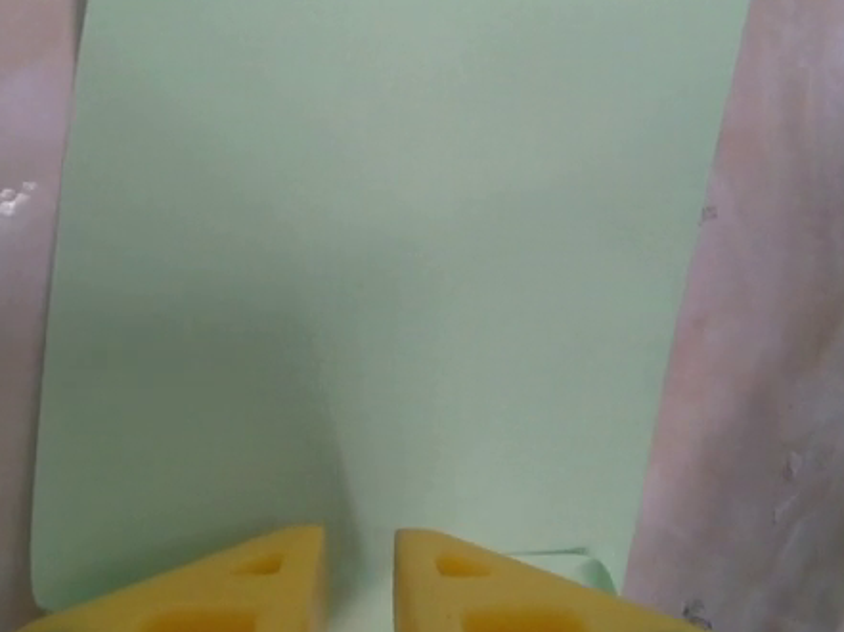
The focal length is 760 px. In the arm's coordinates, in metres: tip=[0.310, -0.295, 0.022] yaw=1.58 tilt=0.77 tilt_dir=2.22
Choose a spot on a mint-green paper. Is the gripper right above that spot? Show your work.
Mint-green paper: pixel (408, 66)
Where the gripper would land: (336, 550)
Gap right in the image ~ 0.010 m
Gap up in the image ~ 0.064 m
Image right, in the arm's axes = (cos(yaw), sin(yaw)) = (cos(1.58), sin(1.58)) = (-0.009, 1.000)
Image up, in the arm's axes = (-sin(yaw), cos(yaw)) = (-1.000, -0.009)
Move = gap right * image right + gap up * image up = 0.010 * (-0.009, 1.000) + 0.064 * (-1.000, -0.009) = (-0.064, 0.009) m
Goal = tip + move = (0.310, -0.295) + (-0.064, 0.009) = (0.246, -0.286) m
Length of the move = sqrt((-0.064)**2 + 0.009**2) = 0.065 m
Lined up (within 0.02 m)? 0.065 >= 0.02, so no
